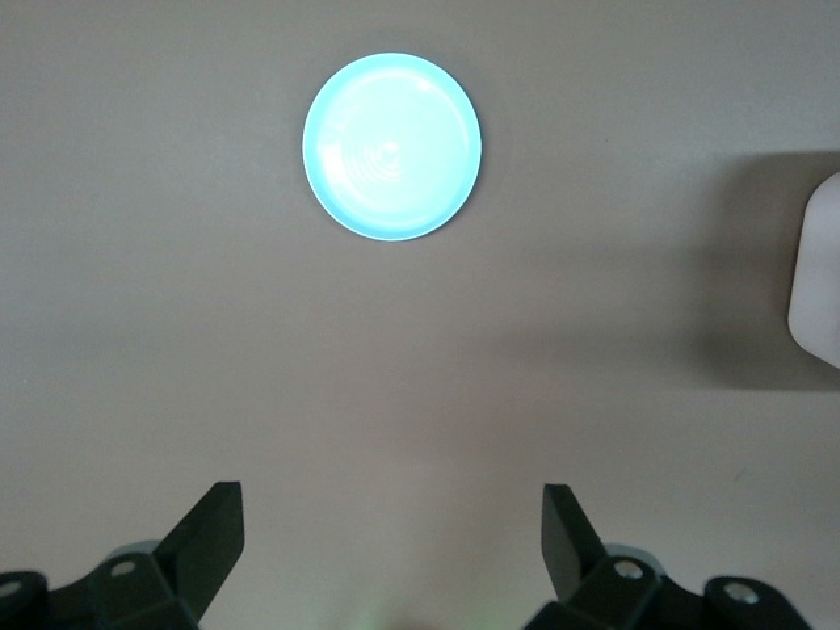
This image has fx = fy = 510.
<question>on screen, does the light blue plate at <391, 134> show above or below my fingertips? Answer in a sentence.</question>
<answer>The light blue plate at <391, 134> appears above the fingertips in the camera image.</answer>
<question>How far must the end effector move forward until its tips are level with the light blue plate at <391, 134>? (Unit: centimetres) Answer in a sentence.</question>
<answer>The light blue plate at <391, 134> is 38.9 cm ahead.</answer>
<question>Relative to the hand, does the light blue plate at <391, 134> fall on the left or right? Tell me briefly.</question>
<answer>Left, that's it.</answer>
